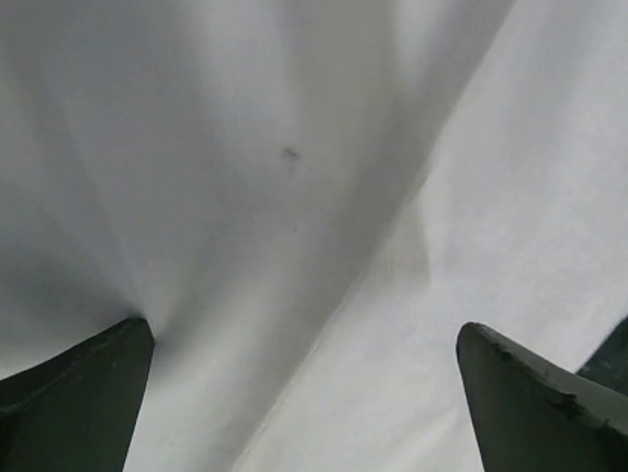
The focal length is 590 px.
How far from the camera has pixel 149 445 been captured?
17.2cm

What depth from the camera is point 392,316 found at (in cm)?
17.6

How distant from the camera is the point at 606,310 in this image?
0.696 feet

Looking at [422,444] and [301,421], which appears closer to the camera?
[301,421]

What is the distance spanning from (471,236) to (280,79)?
0.075 m

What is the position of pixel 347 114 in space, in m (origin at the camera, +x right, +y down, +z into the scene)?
(0.007, -0.027, 0.132)

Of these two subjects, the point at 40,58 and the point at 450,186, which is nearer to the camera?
the point at 40,58

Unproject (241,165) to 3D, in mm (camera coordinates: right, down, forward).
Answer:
(-16, -15, 131)

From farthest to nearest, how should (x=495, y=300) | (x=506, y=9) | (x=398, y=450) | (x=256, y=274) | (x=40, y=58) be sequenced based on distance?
(x=398, y=450) > (x=495, y=300) > (x=256, y=274) > (x=506, y=9) > (x=40, y=58)

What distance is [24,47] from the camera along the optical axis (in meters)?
0.104

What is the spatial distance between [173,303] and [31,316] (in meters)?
0.033

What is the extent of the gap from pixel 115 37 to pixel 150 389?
9.5 centimetres

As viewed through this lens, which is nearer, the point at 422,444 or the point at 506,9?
the point at 506,9

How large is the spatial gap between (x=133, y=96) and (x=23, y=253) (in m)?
0.043

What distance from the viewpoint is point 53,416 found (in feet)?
0.309

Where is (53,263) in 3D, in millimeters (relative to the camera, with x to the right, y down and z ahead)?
(-58, 6, 131)

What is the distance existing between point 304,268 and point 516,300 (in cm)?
7.8

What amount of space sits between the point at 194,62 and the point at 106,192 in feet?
0.110

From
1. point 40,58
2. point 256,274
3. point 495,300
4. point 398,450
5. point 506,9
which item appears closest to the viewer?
point 40,58

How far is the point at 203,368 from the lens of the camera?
163mm

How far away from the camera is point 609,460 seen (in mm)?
74

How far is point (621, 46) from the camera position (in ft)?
0.477

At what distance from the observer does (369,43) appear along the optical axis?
12.5 cm
